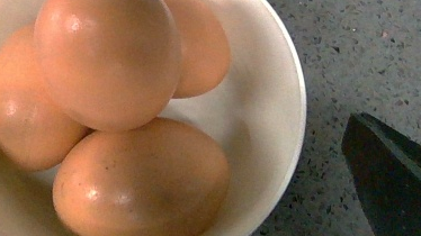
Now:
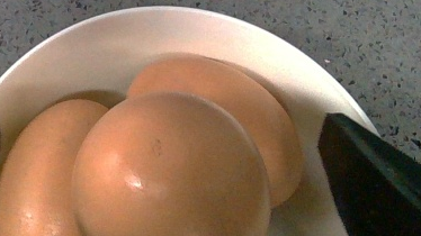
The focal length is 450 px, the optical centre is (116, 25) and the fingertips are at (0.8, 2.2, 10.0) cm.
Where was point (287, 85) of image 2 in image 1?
out of view
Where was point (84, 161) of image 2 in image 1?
[38, 23]
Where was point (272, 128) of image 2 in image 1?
[201, 22]
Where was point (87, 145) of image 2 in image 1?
[40, 12]
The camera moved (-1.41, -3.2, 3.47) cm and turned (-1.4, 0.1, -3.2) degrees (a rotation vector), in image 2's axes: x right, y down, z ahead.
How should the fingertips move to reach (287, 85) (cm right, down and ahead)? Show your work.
In image 1: out of view, so can't triangulate
Depth by eye ≈ 12.9 cm
Right of the camera = (x − centre x) × depth ÷ focal length = (287 − 116) × 12.9 ÷ 450 = 4.9 cm
Down from the camera = (y − centre y) × depth ÷ focal length = (85 − 25) × 12.9 ÷ 450 = 1.7 cm
Offset = (right, down, depth) − fingertips = (4.9, 1.7, 12.9) − (0.8, 2.2, 10.0) = (4.1, -0.5, 2.9) cm
Between the fingers? no
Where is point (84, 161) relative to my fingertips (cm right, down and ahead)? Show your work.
In image 1: (38, 23)
Lens distortion: small
Corrected for the turn = (38, 23) rotated by (1.4, -0.1, 3.2) degrees = (38, 8)
Disparity in y = 8 − 161 = -153 px
Pixels from centre = 8 − 25 = -17 px
Depth = (focal length × move down − pixels from centre × move ahead) ÷ disparity = (450 × (-3.2) − (-17) × 3.47) ÷ (-153) = (-1440 − (-58.99)) ÷ (-153) = -1381.01 ÷ (-153) = 9.0 cm
Right of the camera = (x − centre x) × depth ÷ focal length = (84 − 116) × 9.0 ÷ 450 = -0.6 cm
Down from the camera = (y − centre y) × depth ÷ focal length = (161 − 25) × 9.0 ÷ 450 = 2.7 cm
Offset = (right, down, depth) − fingertips = (-0.6, 2.7, 9.0) − (0.8, 2.2, 10.0) = (-1.4, 0.5, -1.0) cm
Between the fingers? yes
